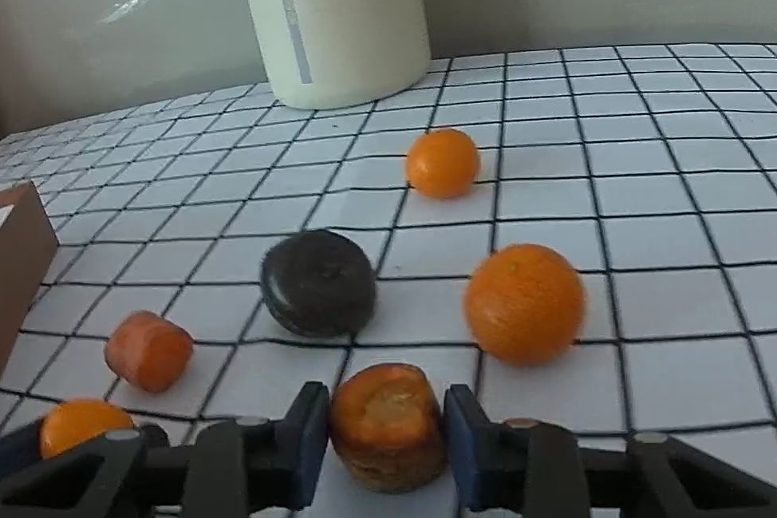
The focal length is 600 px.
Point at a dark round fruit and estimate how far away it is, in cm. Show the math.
Pixel: (314, 278)
Endpoints: (262, 292), (374, 276)
Size in the image = sqrt((374 - 262)^2 + (292 - 276)^2) = 113 px
True size: about 4.2 cm
Distance = focal length * true size / size in the image = 600 * 4.2 / 113 = 22.3 cm
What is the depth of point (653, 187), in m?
0.27
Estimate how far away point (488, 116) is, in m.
0.38
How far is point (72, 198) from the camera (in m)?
0.40
